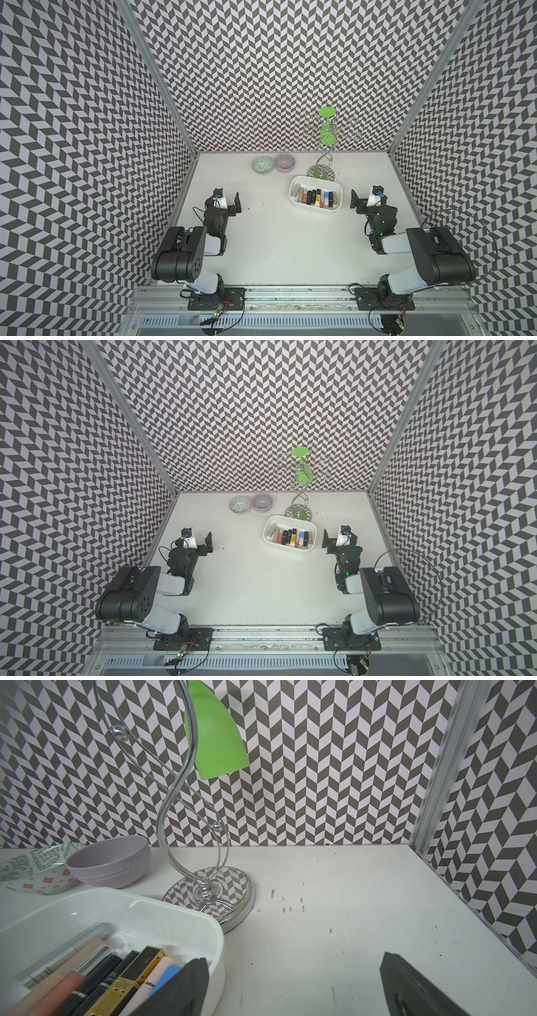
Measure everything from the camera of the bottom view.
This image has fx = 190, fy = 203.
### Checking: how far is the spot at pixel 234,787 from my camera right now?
44.5 centimeters.

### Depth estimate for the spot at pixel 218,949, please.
Maybe 17.1 centimeters.

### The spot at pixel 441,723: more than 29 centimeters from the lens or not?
yes

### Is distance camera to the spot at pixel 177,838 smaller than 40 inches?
yes

